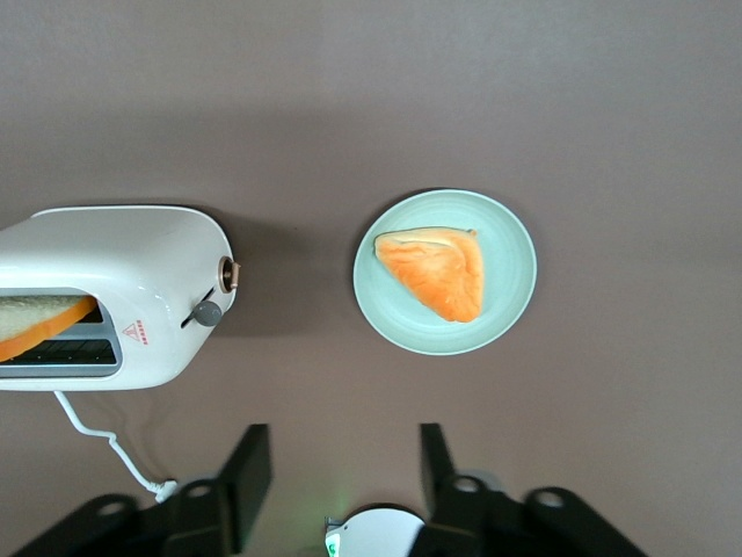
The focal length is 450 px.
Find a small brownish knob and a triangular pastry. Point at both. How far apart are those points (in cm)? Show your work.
Small brownish knob: pixel (231, 275), depth ≈ 48.1 cm
Triangular pastry: pixel (438, 269), depth ≈ 46.6 cm
Gap across the image ≈ 22.1 cm
Depth gap = 48.1 − 46.6 = 1.5 cm
Straight-line distance = √(gap across the image² + depth gap²) = √(22.1² + 1.5²) = 22.2 cm
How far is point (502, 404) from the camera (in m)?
0.596
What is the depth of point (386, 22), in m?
0.413
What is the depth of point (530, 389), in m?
0.585
